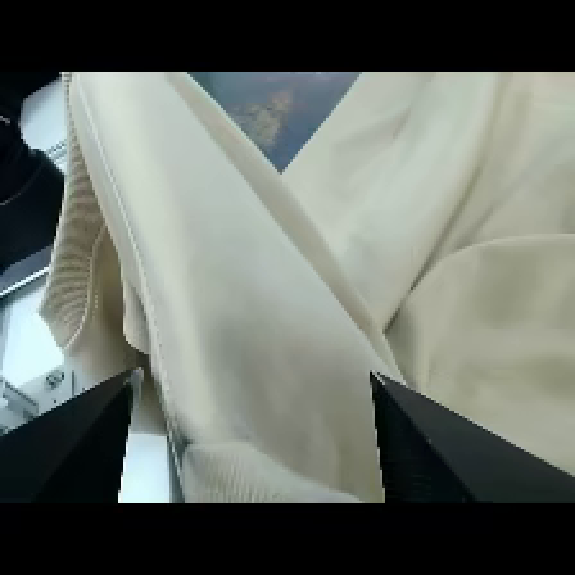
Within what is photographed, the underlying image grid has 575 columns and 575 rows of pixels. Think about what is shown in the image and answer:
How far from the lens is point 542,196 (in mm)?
422

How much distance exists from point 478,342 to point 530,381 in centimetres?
4.2

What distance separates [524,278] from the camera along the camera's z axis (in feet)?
1.31

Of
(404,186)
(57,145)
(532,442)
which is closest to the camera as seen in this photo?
(532,442)

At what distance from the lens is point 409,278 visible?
43.5cm

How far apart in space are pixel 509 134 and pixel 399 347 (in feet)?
0.67

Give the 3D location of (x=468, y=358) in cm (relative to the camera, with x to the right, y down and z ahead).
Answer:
(14.7, 2.6, 39.3)

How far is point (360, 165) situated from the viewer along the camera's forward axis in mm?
553

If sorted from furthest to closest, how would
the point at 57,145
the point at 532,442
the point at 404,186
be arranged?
1. the point at 57,145
2. the point at 404,186
3. the point at 532,442

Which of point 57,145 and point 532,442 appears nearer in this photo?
point 532,442

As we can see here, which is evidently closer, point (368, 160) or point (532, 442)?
point (532, 442)

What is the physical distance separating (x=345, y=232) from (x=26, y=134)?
74.5 cm

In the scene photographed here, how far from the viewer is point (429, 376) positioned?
1.307 feet

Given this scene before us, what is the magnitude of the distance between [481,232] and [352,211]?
0.12m

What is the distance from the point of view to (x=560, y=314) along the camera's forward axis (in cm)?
37.7

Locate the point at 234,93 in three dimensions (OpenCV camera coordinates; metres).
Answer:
(-0.018, -0.290, 0.759)

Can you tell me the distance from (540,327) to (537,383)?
0.04m

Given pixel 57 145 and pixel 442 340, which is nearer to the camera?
pixel 442 340

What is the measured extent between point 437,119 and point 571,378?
27.3 centimetres

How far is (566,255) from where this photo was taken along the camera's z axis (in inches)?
15.38

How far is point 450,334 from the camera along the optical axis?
1.336 feet

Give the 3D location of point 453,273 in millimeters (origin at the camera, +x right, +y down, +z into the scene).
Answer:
(149, -33, 429)

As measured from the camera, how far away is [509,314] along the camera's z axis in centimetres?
39.5
